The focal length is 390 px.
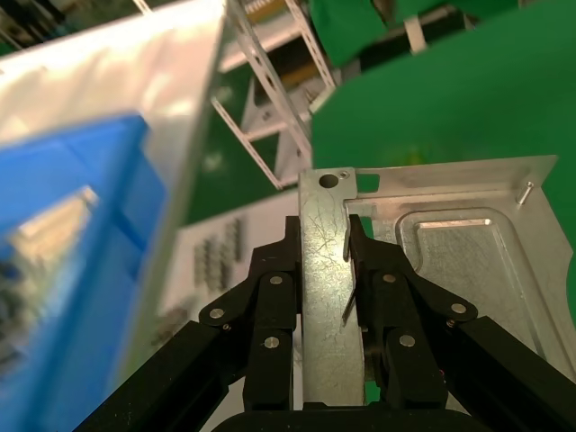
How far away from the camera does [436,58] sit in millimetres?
689

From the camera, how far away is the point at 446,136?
0.573 metres

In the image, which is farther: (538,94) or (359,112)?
(359,112)

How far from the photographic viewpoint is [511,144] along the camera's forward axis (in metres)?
0.510

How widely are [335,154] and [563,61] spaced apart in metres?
0.355

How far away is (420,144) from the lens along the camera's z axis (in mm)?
588

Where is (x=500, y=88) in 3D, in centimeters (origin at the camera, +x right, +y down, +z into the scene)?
(31.8, -19.0, 57.7)

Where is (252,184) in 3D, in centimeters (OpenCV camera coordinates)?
(-19.1, -17.2, 213.0)

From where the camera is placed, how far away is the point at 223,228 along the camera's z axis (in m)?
0.865

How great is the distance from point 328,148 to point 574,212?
37.8cm

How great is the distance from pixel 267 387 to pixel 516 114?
0.581 meters

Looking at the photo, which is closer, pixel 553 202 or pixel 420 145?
pixel 553 202

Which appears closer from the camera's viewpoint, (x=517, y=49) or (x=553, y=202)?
(x=553, y=202)

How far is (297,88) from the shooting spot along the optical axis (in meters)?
1.745

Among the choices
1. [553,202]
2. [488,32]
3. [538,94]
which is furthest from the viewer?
[488,32]

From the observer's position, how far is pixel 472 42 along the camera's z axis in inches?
26.36

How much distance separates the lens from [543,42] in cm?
58.9

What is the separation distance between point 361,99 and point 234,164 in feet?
5.481

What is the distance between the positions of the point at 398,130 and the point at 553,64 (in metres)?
0.232

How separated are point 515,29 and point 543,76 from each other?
0.450ft

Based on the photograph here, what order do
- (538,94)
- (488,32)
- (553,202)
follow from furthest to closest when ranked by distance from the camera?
(488,32) → (538,94) → (553,202)

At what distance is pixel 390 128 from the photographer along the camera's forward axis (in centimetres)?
64.1

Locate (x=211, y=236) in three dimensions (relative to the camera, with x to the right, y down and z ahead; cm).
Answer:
(-16.8, 4.5, 87.1)
